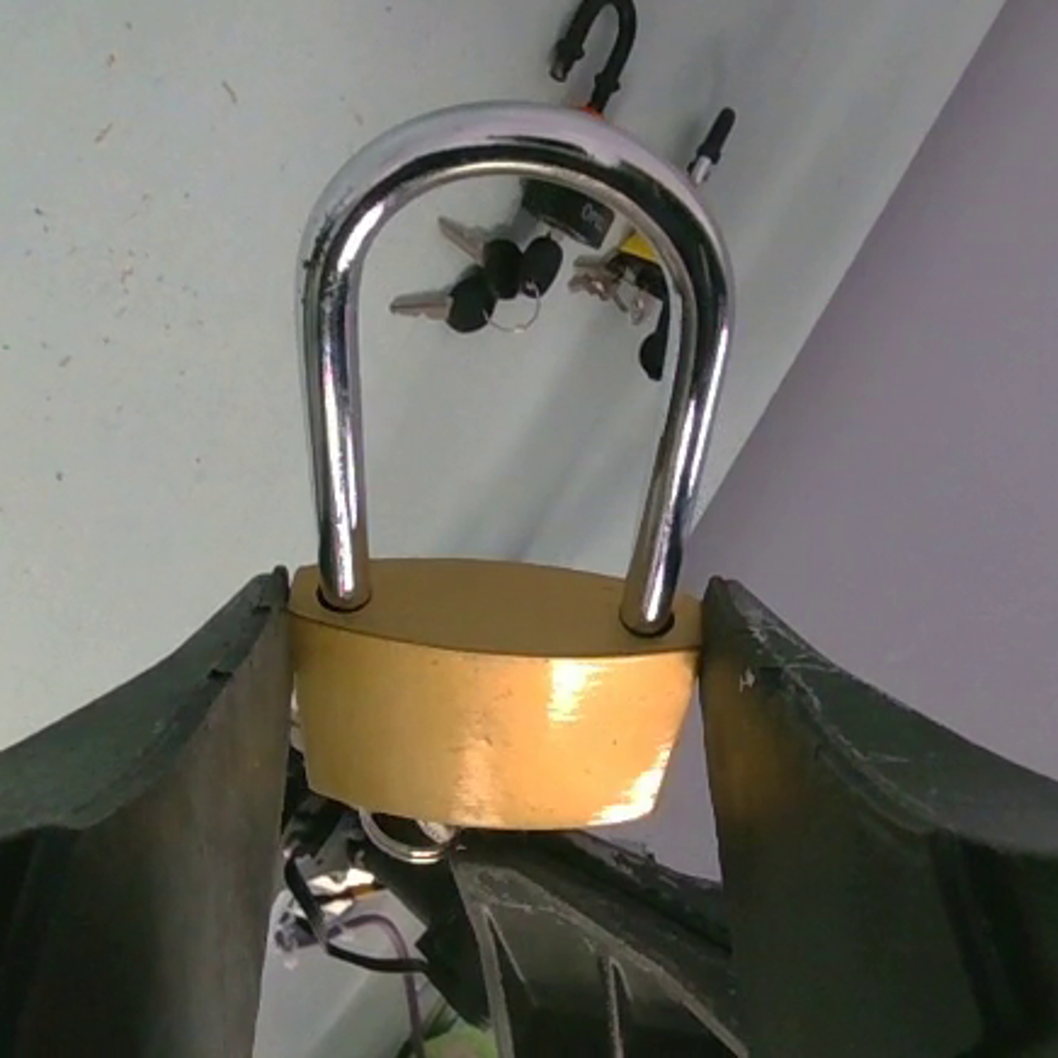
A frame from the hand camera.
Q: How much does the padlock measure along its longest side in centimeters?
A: 8.8 centimetres
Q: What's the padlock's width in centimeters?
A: 4.8 centimetres
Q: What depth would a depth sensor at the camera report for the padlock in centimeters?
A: 13.2 centimetres
